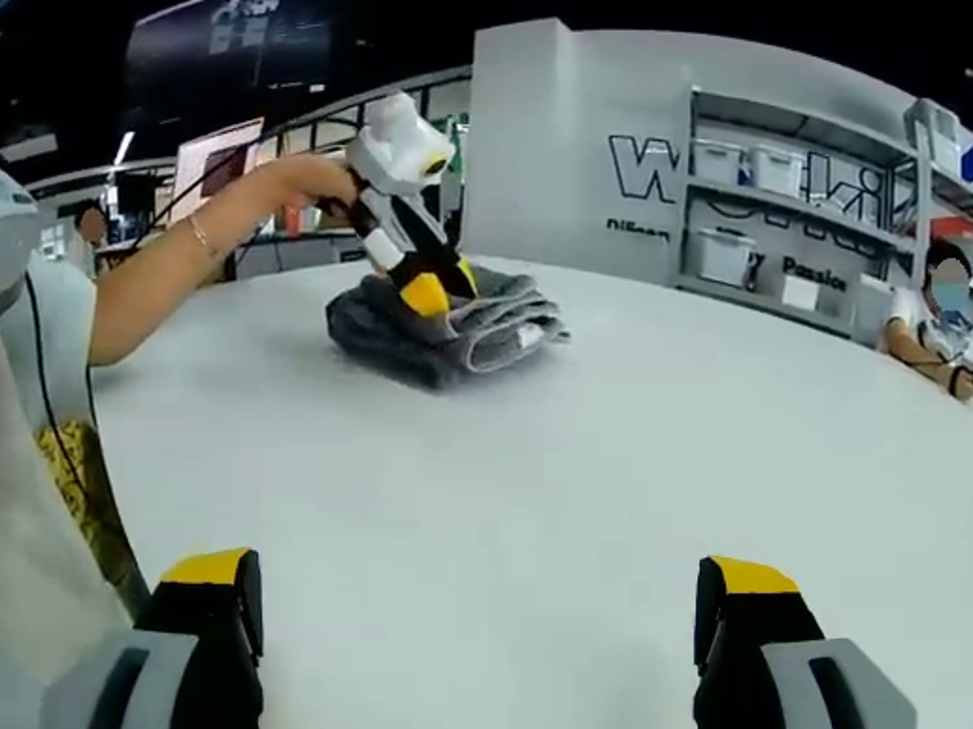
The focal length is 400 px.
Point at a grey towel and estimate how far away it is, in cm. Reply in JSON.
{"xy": [491, 330], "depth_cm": 33.9}
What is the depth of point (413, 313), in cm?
33.2
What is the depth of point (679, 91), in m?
1.90
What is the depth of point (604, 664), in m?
0.11
